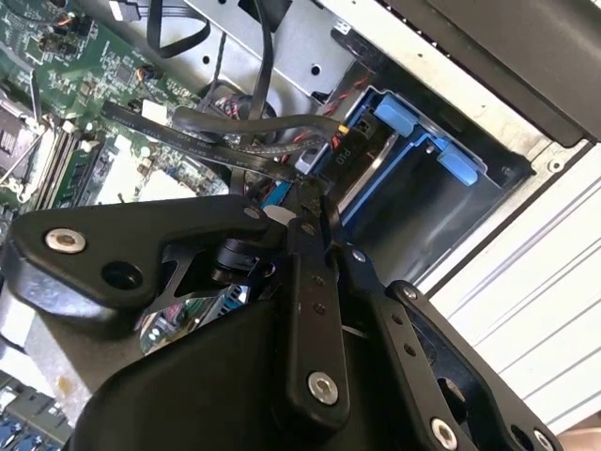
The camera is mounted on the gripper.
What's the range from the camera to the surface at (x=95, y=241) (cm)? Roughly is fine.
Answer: 7
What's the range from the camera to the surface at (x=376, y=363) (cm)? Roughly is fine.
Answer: 8
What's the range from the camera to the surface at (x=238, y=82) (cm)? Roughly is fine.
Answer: 30
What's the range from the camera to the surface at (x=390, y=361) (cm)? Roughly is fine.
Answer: 8
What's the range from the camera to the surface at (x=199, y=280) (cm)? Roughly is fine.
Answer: 10
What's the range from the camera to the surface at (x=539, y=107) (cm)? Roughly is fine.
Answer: 12
